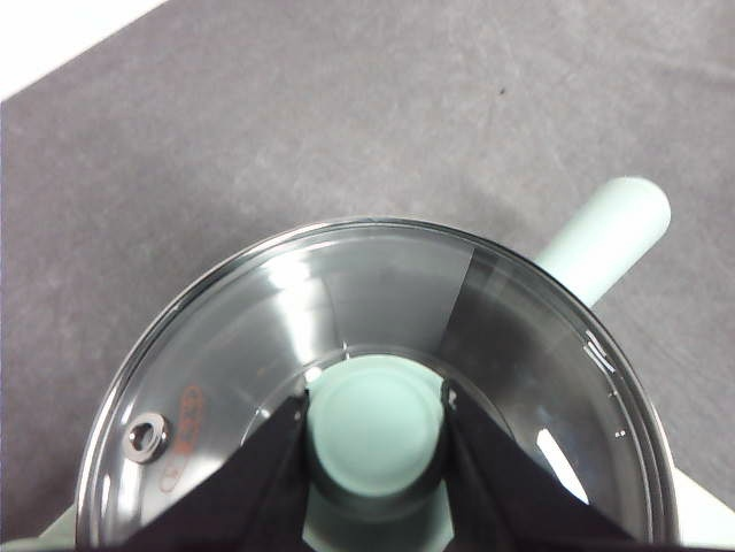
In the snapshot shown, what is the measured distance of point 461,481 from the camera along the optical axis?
0.326 ft

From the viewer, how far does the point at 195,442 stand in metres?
0.161

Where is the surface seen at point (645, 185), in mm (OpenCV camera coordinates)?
(112, -38, 218)

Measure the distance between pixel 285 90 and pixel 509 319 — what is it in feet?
1.008

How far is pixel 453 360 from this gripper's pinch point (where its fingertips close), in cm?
6.3

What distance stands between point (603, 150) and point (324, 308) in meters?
0.289

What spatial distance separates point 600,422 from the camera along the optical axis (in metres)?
0.154

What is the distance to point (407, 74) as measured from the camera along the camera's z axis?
41.6 centimetres

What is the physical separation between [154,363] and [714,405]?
29.4 centimetres

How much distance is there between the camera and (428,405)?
105mm

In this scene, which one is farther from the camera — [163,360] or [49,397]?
[49,397]

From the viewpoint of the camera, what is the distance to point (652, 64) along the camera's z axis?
420 mm

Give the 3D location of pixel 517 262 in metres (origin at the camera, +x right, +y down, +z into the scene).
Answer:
(0.045, -0.004, 0.167)

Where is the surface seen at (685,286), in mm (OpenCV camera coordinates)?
(193, 6, 328)

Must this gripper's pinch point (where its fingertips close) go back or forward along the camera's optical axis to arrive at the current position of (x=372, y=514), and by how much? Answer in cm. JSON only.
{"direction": "back", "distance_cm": 2.2}

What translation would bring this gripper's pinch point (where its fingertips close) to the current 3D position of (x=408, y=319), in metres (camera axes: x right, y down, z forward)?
(0.010, -0.015, 0.058)

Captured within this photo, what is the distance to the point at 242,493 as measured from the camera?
3.11 inches

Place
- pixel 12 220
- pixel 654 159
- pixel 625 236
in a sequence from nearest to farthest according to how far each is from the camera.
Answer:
pixel 625 236
pixel 12 220
pixel 654 159

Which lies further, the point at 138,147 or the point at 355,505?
the point at 138,147

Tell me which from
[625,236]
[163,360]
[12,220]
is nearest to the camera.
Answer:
[163,360]

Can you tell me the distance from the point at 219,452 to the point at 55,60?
401mm

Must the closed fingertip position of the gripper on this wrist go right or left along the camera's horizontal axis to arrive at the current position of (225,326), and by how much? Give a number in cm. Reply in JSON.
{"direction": "left", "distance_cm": 5.0}

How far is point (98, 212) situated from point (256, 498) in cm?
33.2

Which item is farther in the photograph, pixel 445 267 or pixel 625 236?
pixel 625 236

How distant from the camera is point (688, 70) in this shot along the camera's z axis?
16.41 inches

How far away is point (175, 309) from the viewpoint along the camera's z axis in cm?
16.2

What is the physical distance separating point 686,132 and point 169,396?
0.395 metres
